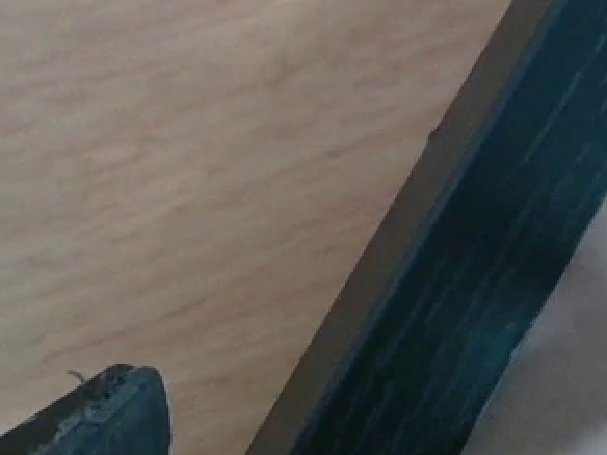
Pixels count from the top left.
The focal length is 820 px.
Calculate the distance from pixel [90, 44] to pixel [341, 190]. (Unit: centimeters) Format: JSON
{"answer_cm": 4.1}

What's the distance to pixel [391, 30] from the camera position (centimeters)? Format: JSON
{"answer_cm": 11.9}

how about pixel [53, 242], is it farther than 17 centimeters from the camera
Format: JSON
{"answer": false}

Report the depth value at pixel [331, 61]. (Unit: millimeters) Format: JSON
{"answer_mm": 119}

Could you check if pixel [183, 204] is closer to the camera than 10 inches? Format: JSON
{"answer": true}

